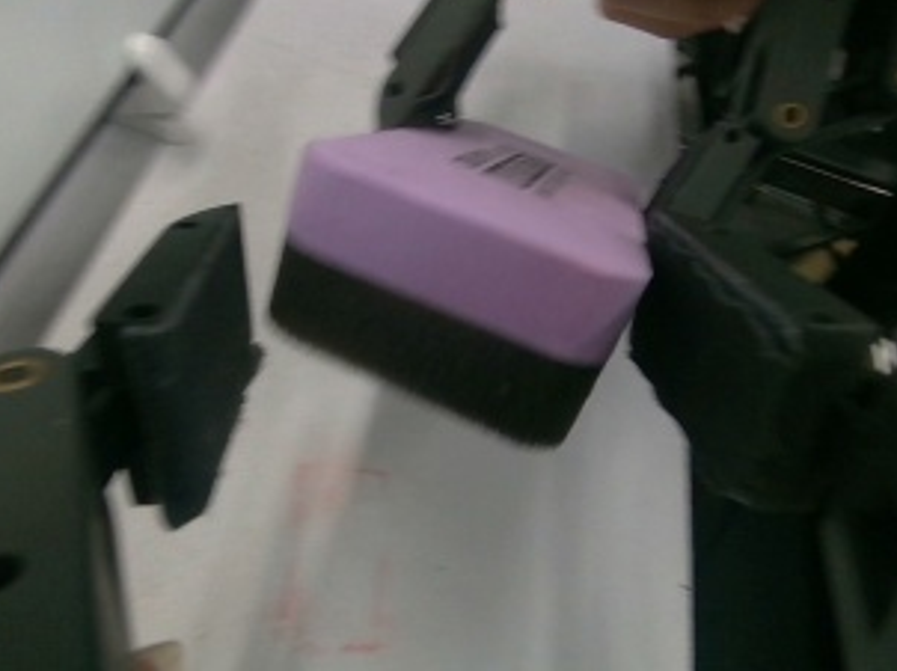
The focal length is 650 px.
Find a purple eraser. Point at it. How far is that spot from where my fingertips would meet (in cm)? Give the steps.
Where the fingertips would meet: pixel (432, 287), depth: about 10.8 cm
Purple eraser: pixel (488, 227), depth: about 9.6 cm
Forward = object depth - fingertip depth = 9.6 - 10.8 = -1.2 cm
Right of the fingertips: about 0.8 cm
Down from the fingertips: about -0.8 cm
Distance = sqrt(forward^2 + right^2 + down^2) = sqrt((-1.2)^2 + 0.8^2 + (-0.8)^2) = 1.6 cm
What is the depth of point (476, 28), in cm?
13.2
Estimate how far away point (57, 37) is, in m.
0.164
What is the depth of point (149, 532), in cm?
15.3
